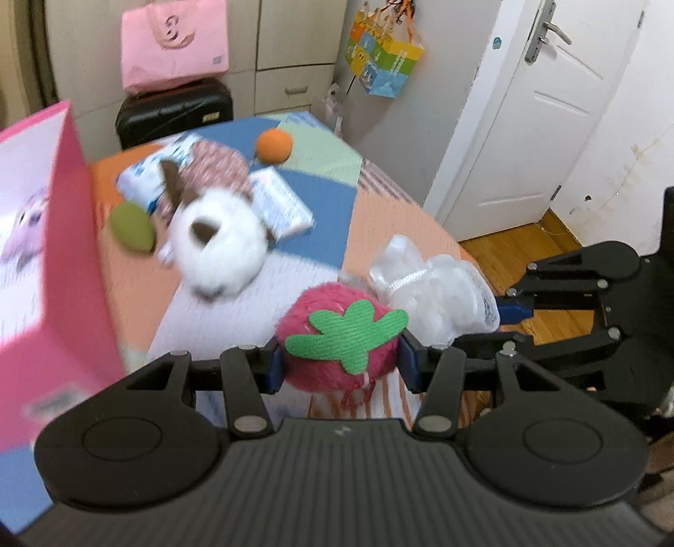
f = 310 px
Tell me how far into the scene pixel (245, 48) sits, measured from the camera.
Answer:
0.851 meters
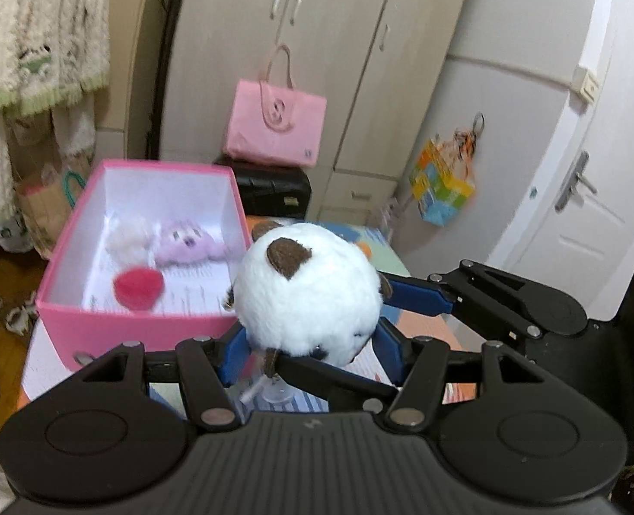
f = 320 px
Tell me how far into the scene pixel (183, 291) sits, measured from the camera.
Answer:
0.384 meters
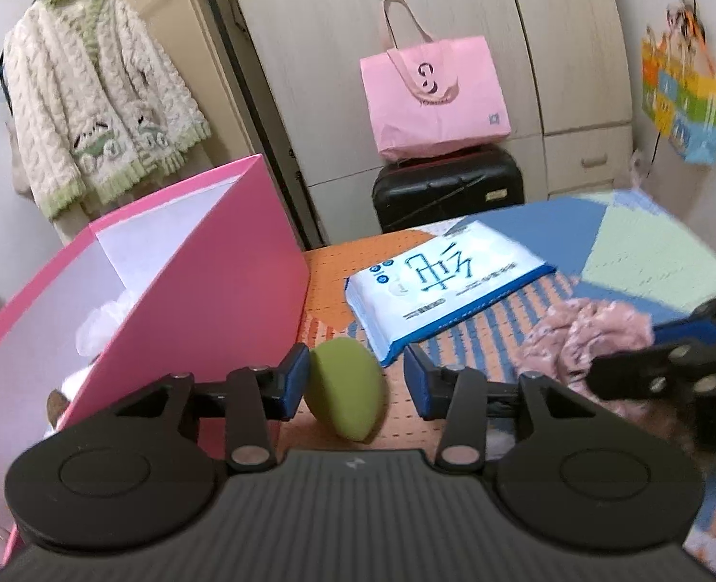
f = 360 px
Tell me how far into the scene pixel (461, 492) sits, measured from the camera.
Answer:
0.051 meters
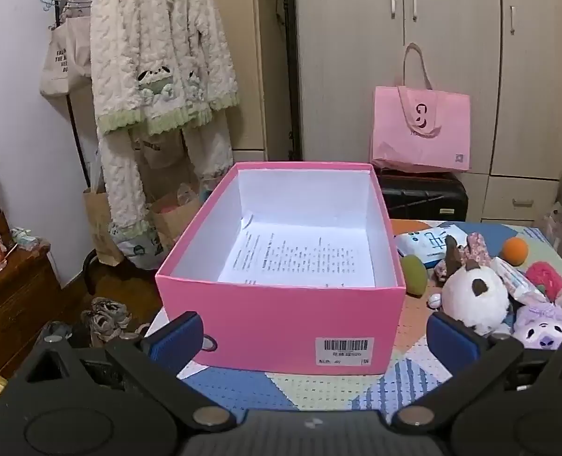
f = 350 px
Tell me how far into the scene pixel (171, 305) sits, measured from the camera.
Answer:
0.283 meters
